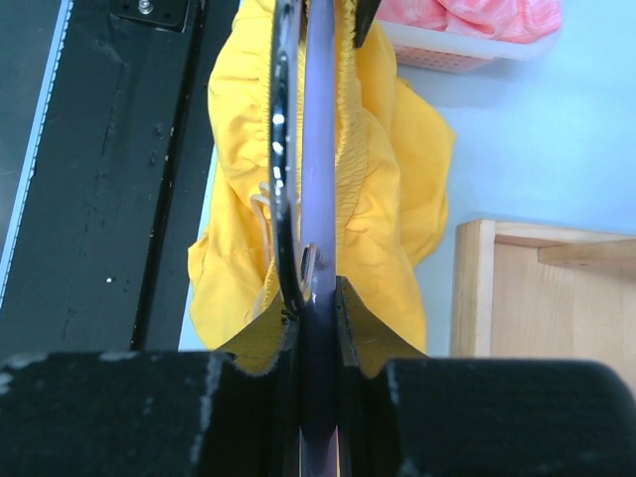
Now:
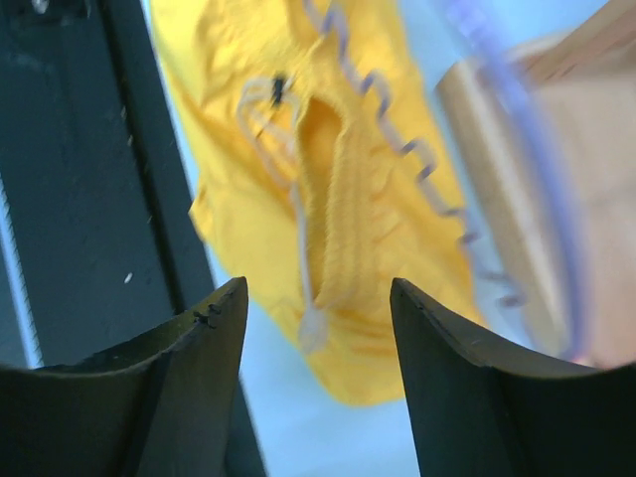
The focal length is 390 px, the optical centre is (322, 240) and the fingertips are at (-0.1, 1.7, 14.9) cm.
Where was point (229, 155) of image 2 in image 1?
[241, 227]
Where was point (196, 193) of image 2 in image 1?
[200, 235]
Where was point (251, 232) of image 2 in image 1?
[225, 305]
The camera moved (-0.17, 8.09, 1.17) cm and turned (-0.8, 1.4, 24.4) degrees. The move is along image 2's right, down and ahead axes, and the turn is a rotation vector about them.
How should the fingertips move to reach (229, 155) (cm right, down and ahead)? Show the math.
Match in image 1: (241, 227)
Lens distortion: small
With the camera's turn undone = (241, 227) rotated by (0.8, -1.4, -24.4) degrees = (232, 258)
Shift in y = 258 - 155 = 103 px
Pixels from centre = 258 - 240 = 18 px
Depth = (focal length * move down - pixels from centre * move ahead) / shift = (390 * 8.09 - 18 * 1.17) / 103 = (3155.1 - 21.06) / 103 = 3134.04 / 103 = 30.4 cm
Right of the camera = (x - centre x) * depth / focal length = (229 - 322) * 30.4 / 390 = -7.2 cm
Down from the camera = (y - centre y) * depth / focal length = (155 - 240) * 30.4 / 390 = -6.6 cm
Offset = (right, down, depth) - fingertips = (-7.2, -6.6, 30.4) - (-0.1, 1.7, 14.9) = (-7.1, -8.3, 15.5) cm
Would closing now pinch that exact spot? no
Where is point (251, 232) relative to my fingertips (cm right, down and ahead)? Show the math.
Match in image 1: (225, 305)
Lens distortion: small
With the camera's turn undone = (225, 305) rotated by (0.8, -1.4, -24.4) degrees = (250, 336)
Shift in y = 336 - 232 = 104 px
Pixels from centre = 336 - 240 = 96 px
Depth = (focal length * move down - pixels from centre * move ahead) / shift = (390 * 8.09 - 96 * 1.17) / 104 = (3155.1 - 112.32) / 104 = 3042.78 / 104 = 29.3 cm
Right of the camera = (x - centre x) * depth / focal length = (251 - 322) * 29.3 / 390 = -5.3 cm
Down from the camera = (y - centre y) * depth / focal length = (232 - 240) * 29.3 / 390 = -0.6 cm
Offset = (right, down, depth) - fingertips = (-5.3, -0.6, 29.3) - (-0.1, 1.7, 14.9) = (-5.2, -2.3, 14.4) cm
Would closing now pinch that exact spot? no
